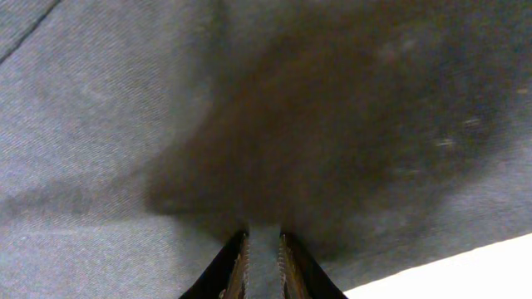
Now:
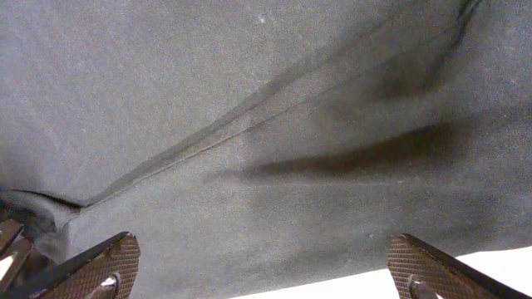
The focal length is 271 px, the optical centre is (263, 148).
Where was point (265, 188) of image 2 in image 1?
[23, 244]
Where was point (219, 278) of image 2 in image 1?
out of view
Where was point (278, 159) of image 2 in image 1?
[24, 195]
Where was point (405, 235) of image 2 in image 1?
on the gripper
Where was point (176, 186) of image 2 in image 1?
out of view
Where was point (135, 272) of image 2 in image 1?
on the gripper
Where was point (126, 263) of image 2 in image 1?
on the gripper
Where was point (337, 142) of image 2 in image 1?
[100, 157]
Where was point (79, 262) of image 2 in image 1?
on the gripper
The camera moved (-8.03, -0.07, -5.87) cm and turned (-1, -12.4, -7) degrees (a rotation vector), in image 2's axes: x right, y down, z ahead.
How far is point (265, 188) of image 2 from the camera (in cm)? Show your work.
Match in image 1: (23, 244)
Lens distortion: small
Corrected for the turn = (23, 244) rotated by (1, 12.4, 7) degrees = (105, 203)
Disparity in x = 105 - 265 = -160 px
Pixels from centre = 105 - 263 = -158 px
Depth = (focal length * move right - pixels from centre * move ahead) / disparity = (271 * (-8.03) - (-158) * (-5.87)) / (-160) = (-2176.13 - 927.46) / (-160) = -3103.59 / (-160) = 19.4 cm
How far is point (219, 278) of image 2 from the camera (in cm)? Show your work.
Match in image 1: out of view, so can't triangulate
Depth: about 24.2 cm
